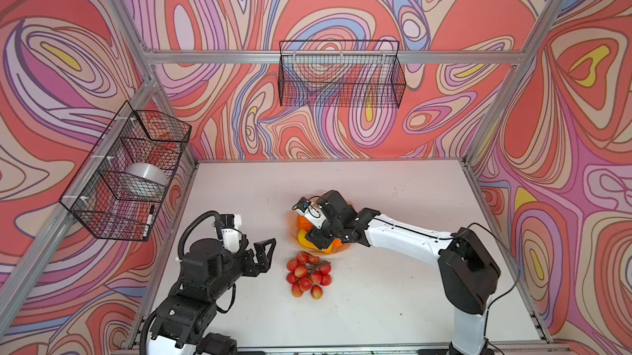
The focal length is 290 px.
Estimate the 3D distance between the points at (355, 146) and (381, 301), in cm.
64.2
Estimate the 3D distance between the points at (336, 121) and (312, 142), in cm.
14.0
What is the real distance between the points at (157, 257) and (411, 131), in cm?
106.8
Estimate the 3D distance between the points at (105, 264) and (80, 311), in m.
0.125
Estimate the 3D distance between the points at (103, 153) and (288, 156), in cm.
68.0
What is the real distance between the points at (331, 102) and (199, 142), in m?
0.570
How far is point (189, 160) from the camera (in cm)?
123.5
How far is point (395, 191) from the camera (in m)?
1.137
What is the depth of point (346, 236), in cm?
67.2
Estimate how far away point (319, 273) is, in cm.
86.7
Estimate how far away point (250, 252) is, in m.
0.610
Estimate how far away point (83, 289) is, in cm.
69.2
